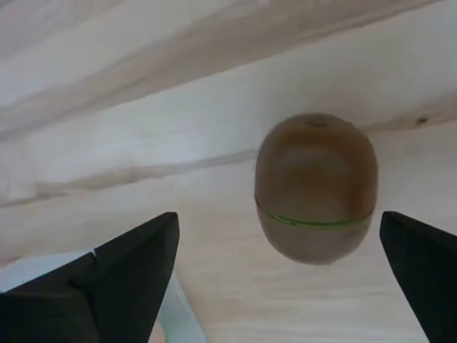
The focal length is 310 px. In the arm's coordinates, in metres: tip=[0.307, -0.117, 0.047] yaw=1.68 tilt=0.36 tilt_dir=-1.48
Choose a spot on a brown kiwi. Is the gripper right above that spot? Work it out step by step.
Brown kiwi: pixel (316, 161)
Going straight down, the gripper lands at: (292, 212)
Gap right in the image: about 0.007 m
Gap up in the image: about 0.019 m
Image right, in the arm's axes = (cos(yaw), sin(yaw)) = (cos(1.68), sin(1.68)) = (-0.109, 0.994)
Image up, in the arm's axes = (-sin(yaw), cos(yaw)) = (-0.994, -0.109)
Move = gap right * image right + gap up * image up = 0.007 * (-0.109, 0.994) + 0.019 * (-0.994, -0.109) = (-0.020, 0.005) m
Goal = tip + move = (0.307, -0.117) + (-0.020, 0.005) = (0.287, -0.112) m
Distance to move = sqrt((-0.020)^2 + 0.005^2) = 0.021 m
Lined up (within 0.02 m)? 0.021 >= 0.02, so no
